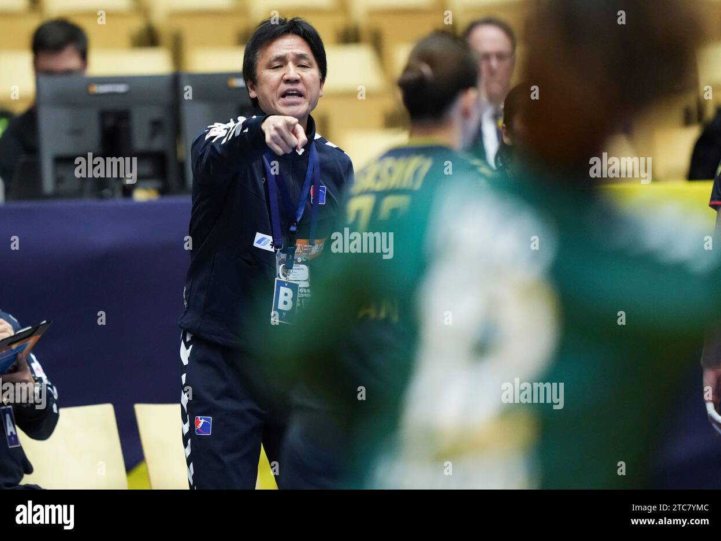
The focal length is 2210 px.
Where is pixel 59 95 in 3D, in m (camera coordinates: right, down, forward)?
(-1.20, -0.70, 8.77)

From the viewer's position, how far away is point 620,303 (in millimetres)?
6417

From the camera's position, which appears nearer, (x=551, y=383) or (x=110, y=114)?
(x=551, y=383)

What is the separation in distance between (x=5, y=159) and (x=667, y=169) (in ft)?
12.4

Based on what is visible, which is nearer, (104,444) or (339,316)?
(339,316)

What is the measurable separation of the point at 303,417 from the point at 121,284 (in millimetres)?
2130

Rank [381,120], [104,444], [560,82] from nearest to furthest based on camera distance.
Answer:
[560,82]
[104,444]
[381,120]

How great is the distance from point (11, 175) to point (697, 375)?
3585mm

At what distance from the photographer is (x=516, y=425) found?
635cm

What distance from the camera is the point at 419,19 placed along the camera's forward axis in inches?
443

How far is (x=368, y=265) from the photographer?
19.7ft

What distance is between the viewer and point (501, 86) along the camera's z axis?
26.3 ft

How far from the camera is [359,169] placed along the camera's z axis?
6.35 metres

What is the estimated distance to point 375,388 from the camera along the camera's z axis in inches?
236

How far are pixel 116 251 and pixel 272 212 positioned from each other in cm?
217

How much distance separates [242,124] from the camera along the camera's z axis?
212 inches

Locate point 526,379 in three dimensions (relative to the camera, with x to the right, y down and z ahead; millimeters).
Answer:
(466, 306, 6214)

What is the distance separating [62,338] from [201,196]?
2.15 m

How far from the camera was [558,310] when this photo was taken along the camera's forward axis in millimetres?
6199

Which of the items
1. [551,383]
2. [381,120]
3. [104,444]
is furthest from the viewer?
[381,120]

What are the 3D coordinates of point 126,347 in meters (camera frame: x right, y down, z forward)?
(-0.84, 0.28, 7.93)

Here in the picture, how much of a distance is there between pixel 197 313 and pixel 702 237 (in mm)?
1799

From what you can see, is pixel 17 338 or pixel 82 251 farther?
pixel 82 251
